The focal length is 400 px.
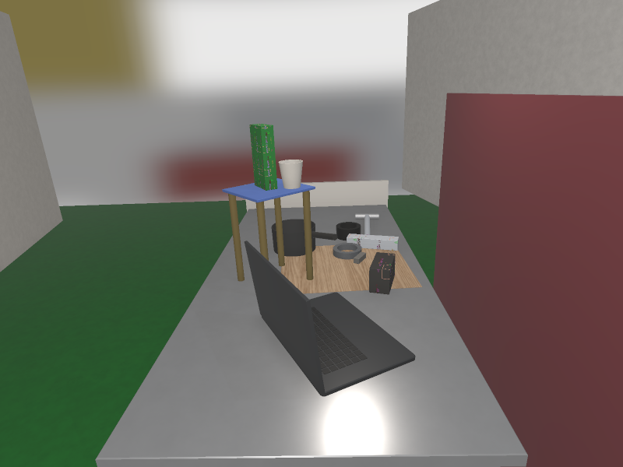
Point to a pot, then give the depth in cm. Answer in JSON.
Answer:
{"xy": [297, 239], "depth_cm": 147.6}

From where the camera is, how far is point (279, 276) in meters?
0.820

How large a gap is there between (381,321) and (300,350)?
0.977 feet

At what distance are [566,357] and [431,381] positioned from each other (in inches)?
17.67

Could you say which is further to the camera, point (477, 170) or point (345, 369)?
point (477, 170)

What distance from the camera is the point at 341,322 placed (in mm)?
1040

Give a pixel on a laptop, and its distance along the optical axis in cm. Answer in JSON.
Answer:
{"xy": [336, 329], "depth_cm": 101.0}

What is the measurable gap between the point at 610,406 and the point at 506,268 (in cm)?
54.9

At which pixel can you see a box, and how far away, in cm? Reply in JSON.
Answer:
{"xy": [263, 156], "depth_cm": 115.0}

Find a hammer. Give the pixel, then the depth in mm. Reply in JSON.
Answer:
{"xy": [367, 220], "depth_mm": 1793}

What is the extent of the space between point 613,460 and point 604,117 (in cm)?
74.5

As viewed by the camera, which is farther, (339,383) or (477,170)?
(477,170)

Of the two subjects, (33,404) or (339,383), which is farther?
(33,404)

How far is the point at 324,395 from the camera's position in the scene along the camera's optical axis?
80.5cm

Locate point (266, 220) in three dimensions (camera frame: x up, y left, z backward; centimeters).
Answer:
(6.2, 21.7, -193.7)

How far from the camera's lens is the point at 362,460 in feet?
2.220

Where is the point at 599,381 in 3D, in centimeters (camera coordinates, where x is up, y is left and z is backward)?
(-33.7, -65.3, -90.7)

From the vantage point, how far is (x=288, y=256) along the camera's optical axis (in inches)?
59.11

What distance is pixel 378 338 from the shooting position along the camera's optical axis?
966mm

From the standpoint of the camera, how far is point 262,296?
1.022 meters

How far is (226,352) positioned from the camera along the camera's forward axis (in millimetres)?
960
